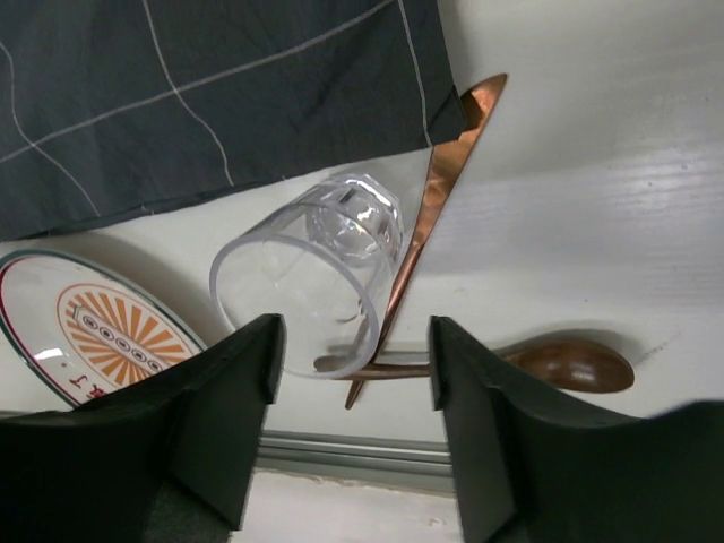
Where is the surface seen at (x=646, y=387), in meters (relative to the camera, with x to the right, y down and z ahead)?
(0.132, 0.058, 0.212)

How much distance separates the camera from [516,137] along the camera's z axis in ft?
0.55

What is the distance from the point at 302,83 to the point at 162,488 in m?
0.14

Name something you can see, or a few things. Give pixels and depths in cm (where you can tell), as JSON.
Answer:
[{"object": "clear glass", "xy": [311, 284]}, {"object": "slim copper utensil", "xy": [436, 192], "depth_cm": 18.8}, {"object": "brown spoon", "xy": [566, 364], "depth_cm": 20.4}]

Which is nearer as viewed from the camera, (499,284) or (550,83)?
(550,83)

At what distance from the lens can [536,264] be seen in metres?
0.19

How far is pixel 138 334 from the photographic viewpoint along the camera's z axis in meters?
0.31

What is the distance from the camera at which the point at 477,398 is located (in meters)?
0.09

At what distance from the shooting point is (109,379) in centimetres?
36.3

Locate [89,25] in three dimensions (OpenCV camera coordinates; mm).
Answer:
(-118, -101, 183)

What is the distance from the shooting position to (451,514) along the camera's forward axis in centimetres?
31.7

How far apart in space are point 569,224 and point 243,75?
143 millimetres

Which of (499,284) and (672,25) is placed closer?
(672,25)

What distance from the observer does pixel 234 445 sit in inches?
4.15

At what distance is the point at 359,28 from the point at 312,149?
51 mm

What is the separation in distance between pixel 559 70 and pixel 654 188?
56 mm

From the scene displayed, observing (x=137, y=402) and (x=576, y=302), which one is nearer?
(x=137, y=402)

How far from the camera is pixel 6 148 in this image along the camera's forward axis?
23.1 centimetres
